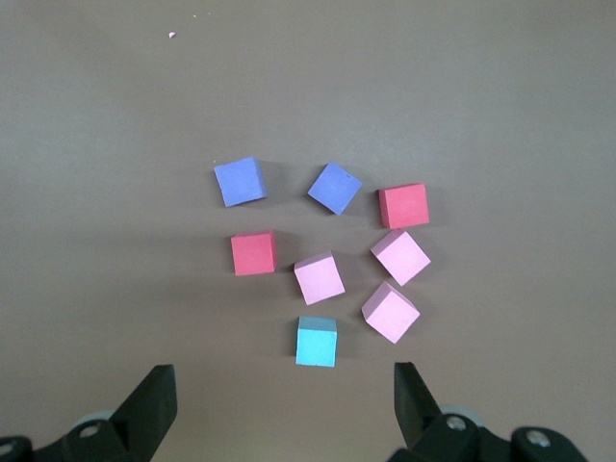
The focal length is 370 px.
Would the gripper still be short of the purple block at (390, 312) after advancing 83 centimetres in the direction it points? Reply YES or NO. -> NO
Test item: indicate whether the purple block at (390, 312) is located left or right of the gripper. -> Pretty sure it's right.
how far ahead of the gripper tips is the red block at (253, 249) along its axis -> About 40.0 centimetres.
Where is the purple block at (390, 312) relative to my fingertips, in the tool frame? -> In the end effector's own frame, reaching the purple block at (390, 312) takes a move of 13.8 centimetres to the right, 11.0 centimetres down and 39.8 centimetres forward.
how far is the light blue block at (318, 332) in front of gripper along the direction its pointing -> Around 40.5 centimetres to go.
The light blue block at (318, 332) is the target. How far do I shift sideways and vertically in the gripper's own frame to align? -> Move the gripper 2.7 centimetres to the right and 14.4 centimetres down.
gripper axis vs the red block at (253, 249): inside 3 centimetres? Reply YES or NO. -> NO
